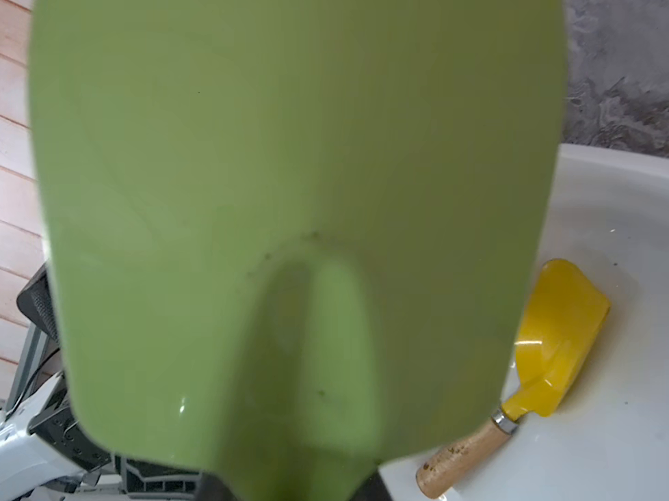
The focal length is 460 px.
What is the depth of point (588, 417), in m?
0.267
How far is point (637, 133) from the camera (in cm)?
30.5
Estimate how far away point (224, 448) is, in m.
0.071
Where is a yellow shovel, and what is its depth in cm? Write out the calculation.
Position in the image: (565, 312)
Opposite edges: (467, 472), (586, 277)
Apparent size = sqrt((586 - 467)**2 + (472 - 277)**2) = 228 px
Physical size ~ 14.7 cm
Depth = focal length * physical size / apparent size = 460 * 14.7 / 228 = 29.7 cm
